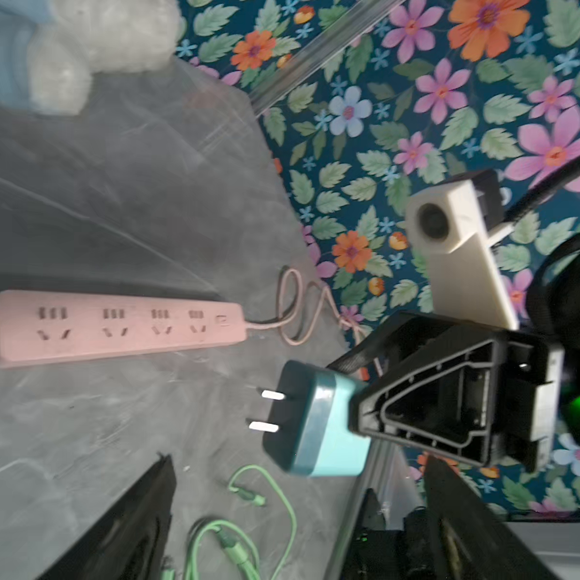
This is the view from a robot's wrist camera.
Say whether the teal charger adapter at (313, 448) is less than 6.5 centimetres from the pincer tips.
yes
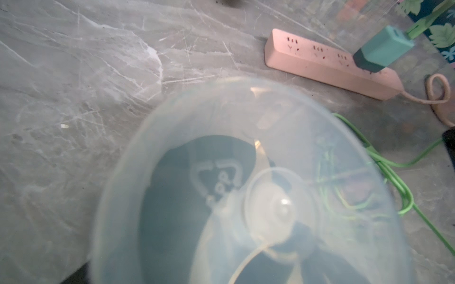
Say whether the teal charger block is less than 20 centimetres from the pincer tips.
no
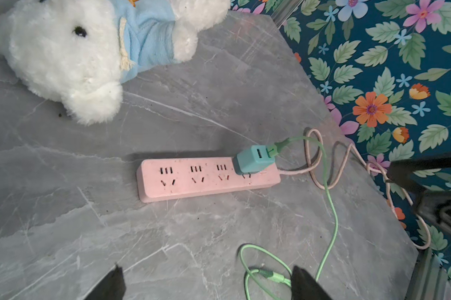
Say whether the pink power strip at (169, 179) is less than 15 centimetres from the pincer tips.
no
